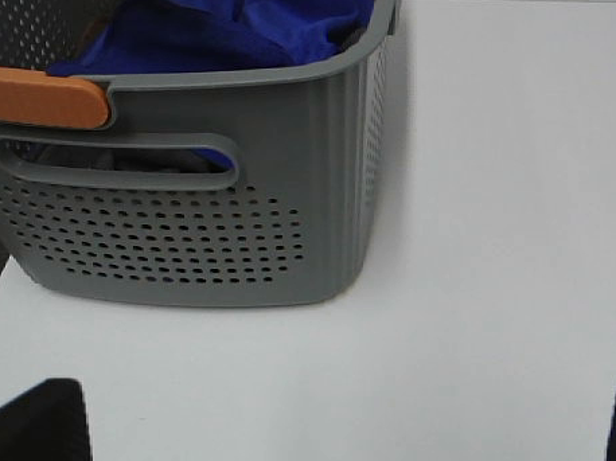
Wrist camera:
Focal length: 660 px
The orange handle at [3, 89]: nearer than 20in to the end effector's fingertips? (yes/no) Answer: yes
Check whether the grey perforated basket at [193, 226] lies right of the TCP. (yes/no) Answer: no
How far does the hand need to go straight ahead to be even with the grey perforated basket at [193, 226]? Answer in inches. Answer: 9.7in
